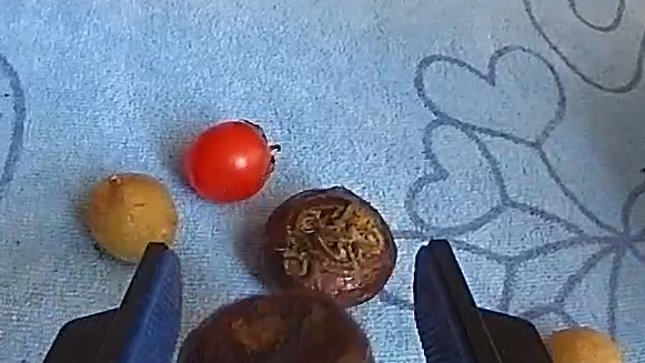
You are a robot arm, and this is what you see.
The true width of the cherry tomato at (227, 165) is 28mm.
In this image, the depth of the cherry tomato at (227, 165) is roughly 210mm.
